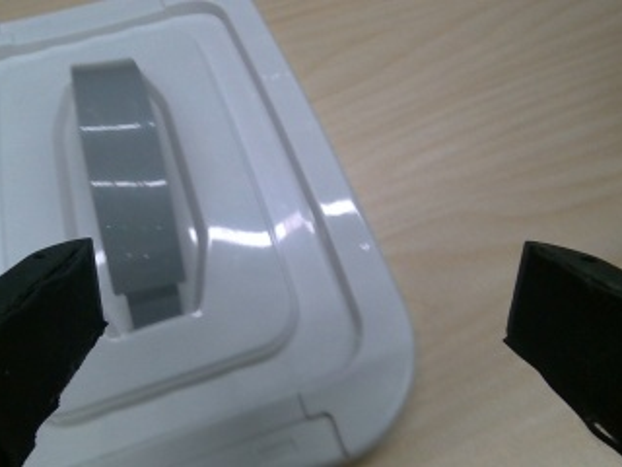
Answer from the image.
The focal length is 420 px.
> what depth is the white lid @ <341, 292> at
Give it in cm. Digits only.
15.4
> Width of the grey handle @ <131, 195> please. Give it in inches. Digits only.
0.9
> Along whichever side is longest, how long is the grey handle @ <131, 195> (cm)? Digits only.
9.3
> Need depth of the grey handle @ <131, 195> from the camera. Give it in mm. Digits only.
134
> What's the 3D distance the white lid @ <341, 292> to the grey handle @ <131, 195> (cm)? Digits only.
8.0
